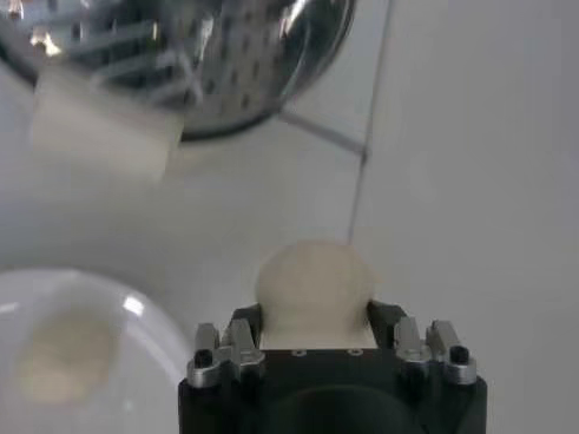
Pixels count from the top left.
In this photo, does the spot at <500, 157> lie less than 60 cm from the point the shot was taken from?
No

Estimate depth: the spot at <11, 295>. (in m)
0.361

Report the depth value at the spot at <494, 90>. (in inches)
29.6

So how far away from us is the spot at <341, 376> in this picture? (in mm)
150

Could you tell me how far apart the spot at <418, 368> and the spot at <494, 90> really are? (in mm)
764

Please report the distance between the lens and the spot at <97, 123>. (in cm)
24.3

